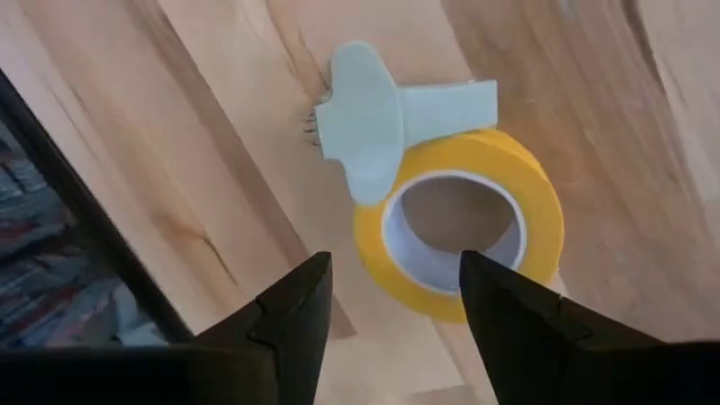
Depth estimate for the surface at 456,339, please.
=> 16.2 centimeters.
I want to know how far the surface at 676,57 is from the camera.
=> 10.4 centimeters.
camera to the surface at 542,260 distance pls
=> 11.1 centimeters.
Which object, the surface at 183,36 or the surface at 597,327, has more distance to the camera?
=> The surface at 183,36.
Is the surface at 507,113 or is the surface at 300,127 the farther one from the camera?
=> The surface at 300,127.
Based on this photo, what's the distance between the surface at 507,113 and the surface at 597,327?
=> 8.1 centimeters.
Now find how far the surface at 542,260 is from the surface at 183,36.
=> 15.8 centimeters.
